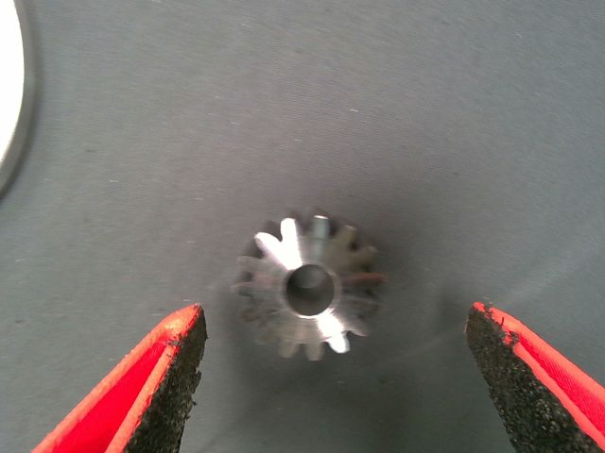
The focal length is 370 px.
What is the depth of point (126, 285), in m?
0.123
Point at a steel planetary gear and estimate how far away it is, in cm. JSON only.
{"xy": [309, 285], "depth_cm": 11.2}
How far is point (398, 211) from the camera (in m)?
0.122
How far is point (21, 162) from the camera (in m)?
0.114
